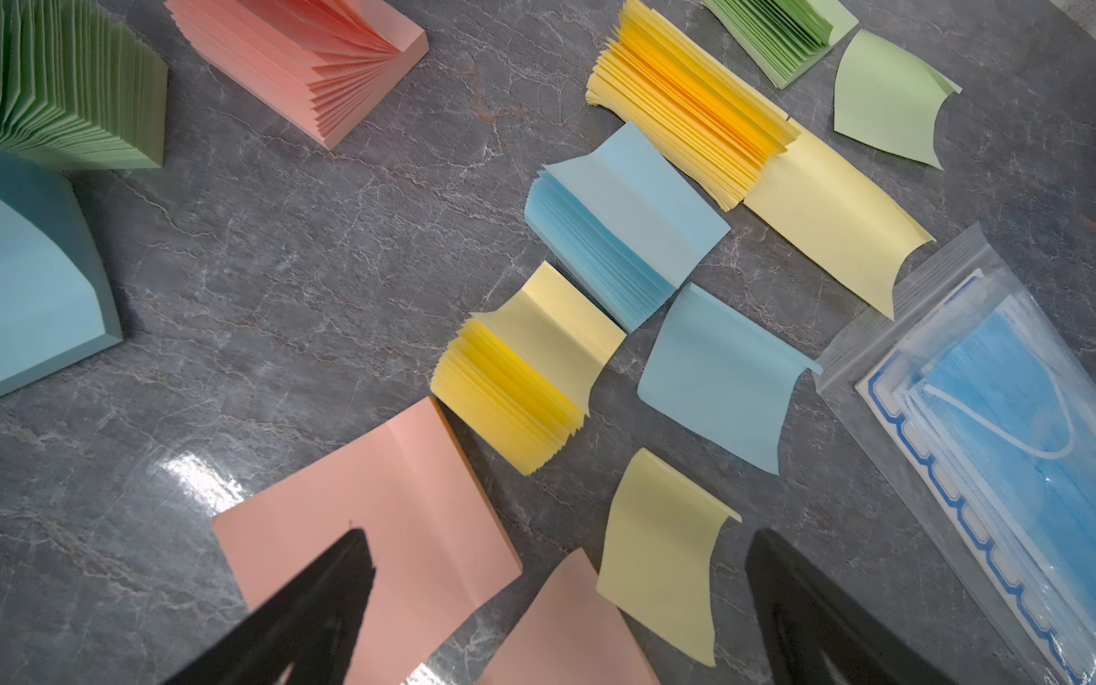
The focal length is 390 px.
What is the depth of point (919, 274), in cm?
24.1
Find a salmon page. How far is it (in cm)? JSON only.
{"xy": [563, 628], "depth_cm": 16.3}
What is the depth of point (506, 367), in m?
0.135
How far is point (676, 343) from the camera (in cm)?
19.9
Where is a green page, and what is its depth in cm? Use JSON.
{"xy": [890, 93], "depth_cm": 27.5}
